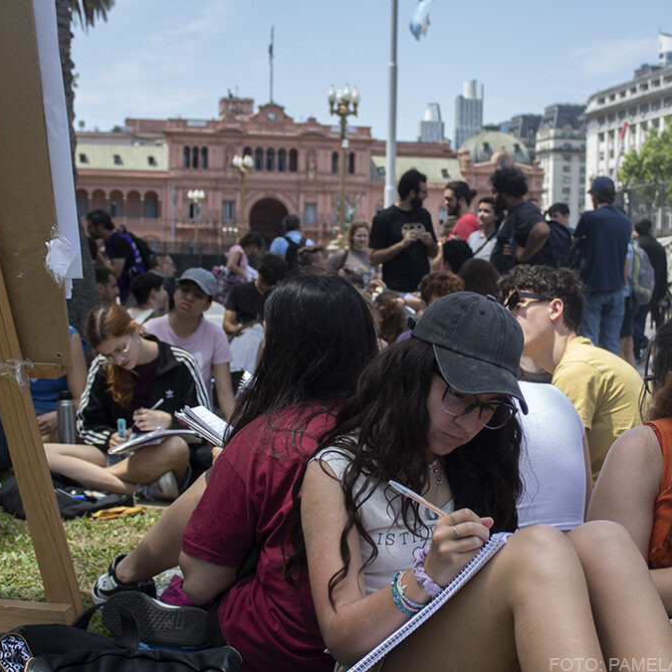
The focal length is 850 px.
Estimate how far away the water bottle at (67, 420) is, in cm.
542.2
